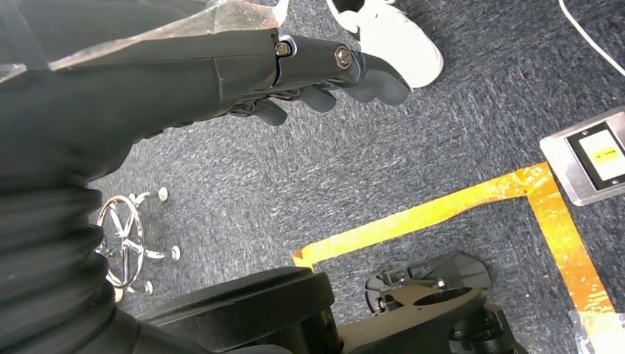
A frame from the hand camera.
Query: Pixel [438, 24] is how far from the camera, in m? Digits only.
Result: 0.551
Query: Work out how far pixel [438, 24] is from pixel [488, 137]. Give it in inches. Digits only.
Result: 8.5
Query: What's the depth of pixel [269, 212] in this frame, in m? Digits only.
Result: 0.728
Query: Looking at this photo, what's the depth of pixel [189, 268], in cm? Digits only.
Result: 86.2
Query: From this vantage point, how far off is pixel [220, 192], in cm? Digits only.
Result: 81.3
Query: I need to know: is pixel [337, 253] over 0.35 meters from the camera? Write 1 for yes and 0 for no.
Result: 1
